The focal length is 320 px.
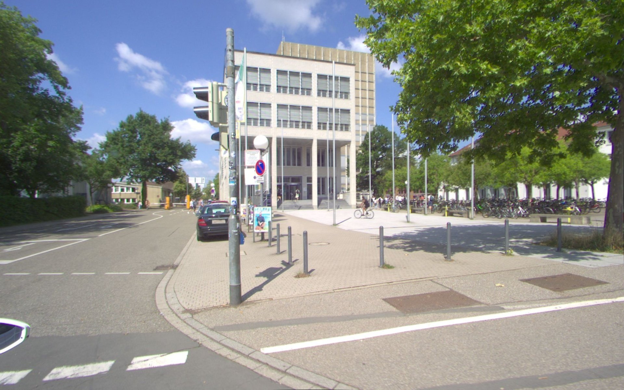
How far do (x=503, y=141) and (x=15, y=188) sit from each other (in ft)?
105

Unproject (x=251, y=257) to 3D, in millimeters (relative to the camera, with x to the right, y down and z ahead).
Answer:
(-1622, 1466, 8543)

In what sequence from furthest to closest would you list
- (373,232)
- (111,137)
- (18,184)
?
1. (111,137)
2. (18,184)
3. (373,232)

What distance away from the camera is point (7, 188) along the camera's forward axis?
23.2 m

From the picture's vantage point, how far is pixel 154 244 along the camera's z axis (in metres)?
11.8

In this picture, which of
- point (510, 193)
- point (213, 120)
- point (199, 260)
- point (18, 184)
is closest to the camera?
point (213, 120)

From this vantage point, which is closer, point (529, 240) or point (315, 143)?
point (529, 240)

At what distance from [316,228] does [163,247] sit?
334 inches

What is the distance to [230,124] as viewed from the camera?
4.68 meters

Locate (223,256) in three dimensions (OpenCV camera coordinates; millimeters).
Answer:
(-2508, 1496, 8970)

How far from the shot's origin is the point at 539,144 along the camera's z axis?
12772 mm

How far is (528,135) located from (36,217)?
32.0 metres

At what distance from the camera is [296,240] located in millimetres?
12308

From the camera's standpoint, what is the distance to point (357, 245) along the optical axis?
10.5 m

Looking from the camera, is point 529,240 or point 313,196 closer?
point 529,240

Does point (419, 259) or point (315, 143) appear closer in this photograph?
point (419, 259)

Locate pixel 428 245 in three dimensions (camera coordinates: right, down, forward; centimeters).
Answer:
(359, 133, 982)

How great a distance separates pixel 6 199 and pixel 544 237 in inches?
1178

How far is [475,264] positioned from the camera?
679cm

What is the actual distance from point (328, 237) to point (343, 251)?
4019 mm

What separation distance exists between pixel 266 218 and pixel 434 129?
6393mm

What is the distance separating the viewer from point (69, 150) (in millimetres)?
28827

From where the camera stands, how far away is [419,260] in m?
7.47
